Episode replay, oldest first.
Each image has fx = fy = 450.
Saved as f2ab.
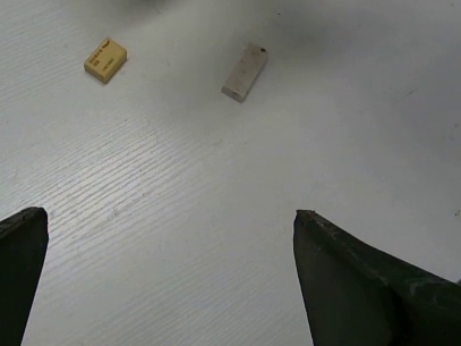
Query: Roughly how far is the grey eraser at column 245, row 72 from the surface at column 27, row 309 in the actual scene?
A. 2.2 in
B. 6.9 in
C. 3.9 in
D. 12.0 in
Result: D
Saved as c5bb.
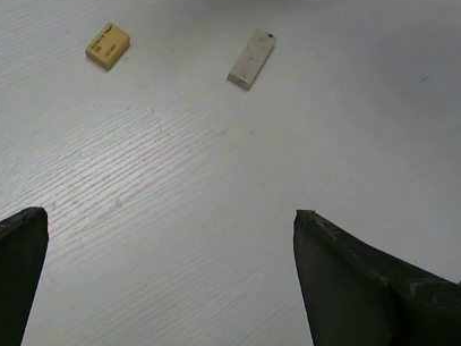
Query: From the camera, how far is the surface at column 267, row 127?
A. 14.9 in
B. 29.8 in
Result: A
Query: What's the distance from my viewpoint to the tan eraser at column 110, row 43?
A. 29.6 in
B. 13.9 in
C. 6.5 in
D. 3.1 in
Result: B
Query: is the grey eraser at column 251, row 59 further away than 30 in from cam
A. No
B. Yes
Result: A
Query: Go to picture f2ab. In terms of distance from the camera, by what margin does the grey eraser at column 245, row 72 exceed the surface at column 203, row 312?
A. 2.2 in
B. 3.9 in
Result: A
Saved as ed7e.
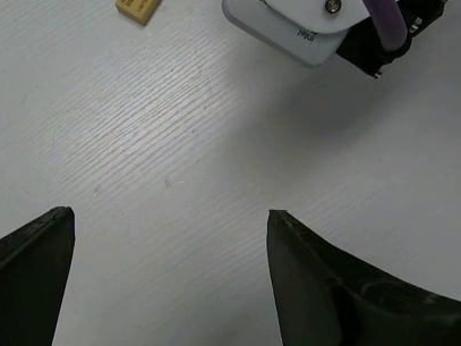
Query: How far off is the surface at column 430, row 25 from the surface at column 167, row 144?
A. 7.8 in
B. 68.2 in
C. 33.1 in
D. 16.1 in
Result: A
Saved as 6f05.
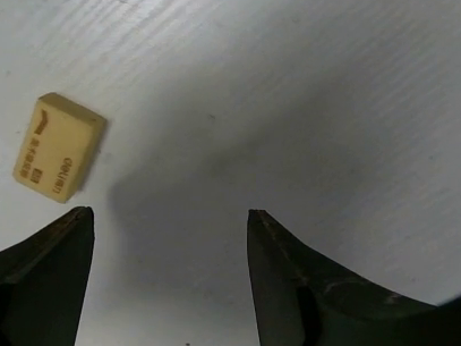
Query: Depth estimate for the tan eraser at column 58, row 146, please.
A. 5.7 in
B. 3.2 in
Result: A
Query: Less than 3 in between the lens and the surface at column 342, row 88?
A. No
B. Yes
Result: A
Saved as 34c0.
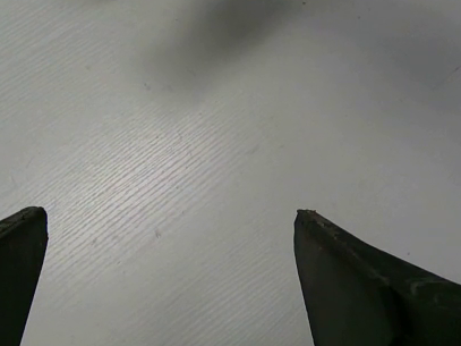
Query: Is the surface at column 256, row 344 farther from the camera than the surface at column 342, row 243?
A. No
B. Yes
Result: B
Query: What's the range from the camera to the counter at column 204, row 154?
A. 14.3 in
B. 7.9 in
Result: A
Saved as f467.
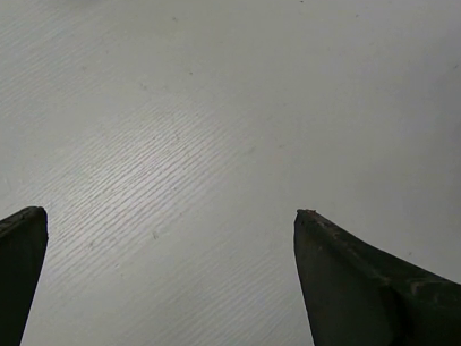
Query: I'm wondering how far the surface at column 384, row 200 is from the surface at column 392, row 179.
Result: 0.7 in.
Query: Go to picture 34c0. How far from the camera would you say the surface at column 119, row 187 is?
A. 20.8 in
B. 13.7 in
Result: B
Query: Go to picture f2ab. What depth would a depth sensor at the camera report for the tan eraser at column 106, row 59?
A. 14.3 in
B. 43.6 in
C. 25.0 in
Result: A
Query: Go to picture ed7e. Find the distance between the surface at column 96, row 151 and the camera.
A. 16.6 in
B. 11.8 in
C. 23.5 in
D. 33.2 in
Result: B
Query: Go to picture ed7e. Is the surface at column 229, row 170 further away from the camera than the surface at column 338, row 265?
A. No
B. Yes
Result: B
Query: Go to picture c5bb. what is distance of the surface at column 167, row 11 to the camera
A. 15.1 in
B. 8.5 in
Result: A
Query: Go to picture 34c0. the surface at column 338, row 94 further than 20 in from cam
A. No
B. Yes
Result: A
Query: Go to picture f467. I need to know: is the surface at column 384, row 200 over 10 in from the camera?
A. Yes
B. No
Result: A
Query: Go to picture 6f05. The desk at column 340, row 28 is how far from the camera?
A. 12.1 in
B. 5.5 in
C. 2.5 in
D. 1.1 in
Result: B
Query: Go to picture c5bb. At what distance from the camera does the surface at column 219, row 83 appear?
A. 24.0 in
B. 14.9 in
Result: B
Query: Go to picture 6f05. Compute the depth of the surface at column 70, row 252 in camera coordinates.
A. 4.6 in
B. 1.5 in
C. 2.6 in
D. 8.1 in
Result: A
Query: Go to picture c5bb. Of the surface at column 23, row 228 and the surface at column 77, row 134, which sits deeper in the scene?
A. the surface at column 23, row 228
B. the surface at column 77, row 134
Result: B
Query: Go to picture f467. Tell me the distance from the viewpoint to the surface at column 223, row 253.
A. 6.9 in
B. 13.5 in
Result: B
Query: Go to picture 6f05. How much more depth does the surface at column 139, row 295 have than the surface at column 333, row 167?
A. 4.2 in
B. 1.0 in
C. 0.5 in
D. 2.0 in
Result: B
